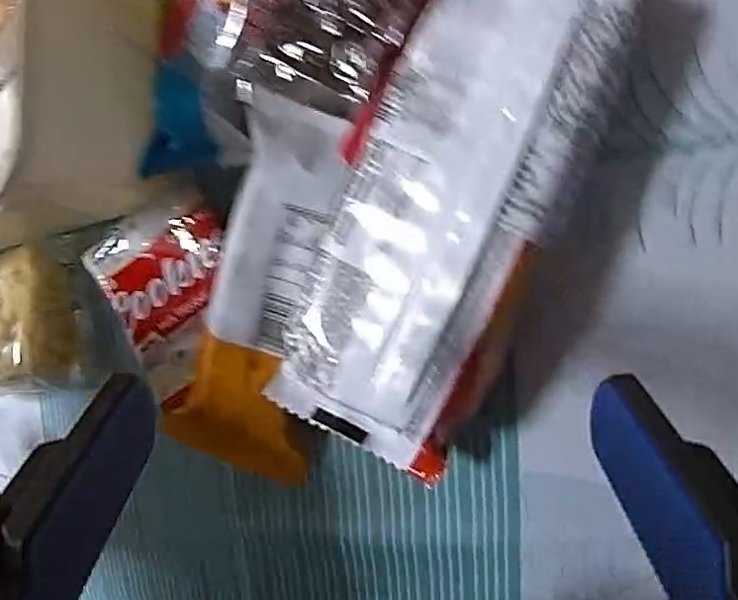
- Is pixel [6, 436] less than 20 inches out from the lens?
A) Yes
B) No
- A)
- Next, the distance between pixel [3, 127] and pixel [6, 436].
A) 22.1 inches
B) 12.2 inches
C) 6.7 inches
- C)
- What depth would a depth sensor at the camera report for pixel [587, 478]?
A) 16.4 inches
B) 7.5 inches
C) 3.4 inches
D) 1.5 inches
- B)
